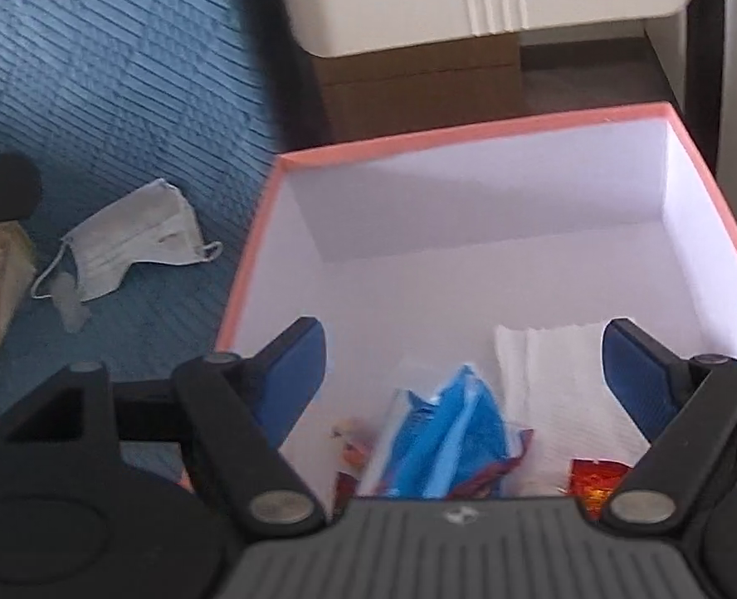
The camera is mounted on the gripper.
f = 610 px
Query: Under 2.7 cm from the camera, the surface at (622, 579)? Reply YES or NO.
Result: NO
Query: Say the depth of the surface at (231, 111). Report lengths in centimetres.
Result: Roughly 48 cm.
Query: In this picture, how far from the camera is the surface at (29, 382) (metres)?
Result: Looks like 0.54 m.
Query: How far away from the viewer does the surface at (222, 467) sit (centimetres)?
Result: Its depth is about 7 cm.
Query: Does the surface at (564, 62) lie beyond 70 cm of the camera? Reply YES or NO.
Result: YES
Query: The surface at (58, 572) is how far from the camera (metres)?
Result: Roughly 0.05 m.
